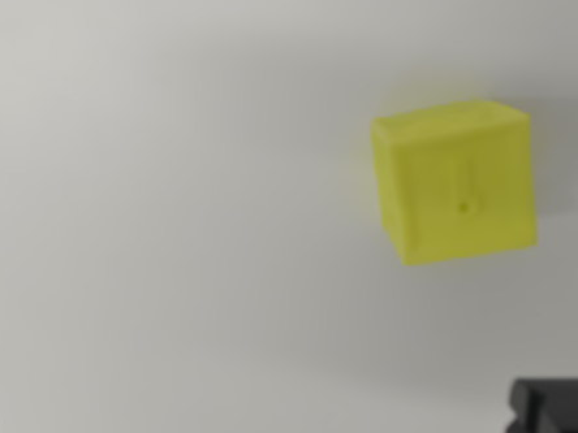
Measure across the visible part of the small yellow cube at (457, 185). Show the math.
True size ≈ 6.8 cm
Endpoints: (447, 105), (467, 255)
Size in the image = sqrt((467 - 447)^2 + (255 - 105)^2) = 151 px
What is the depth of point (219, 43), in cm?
29.9
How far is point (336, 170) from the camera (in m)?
0.315
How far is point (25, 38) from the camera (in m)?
0.299
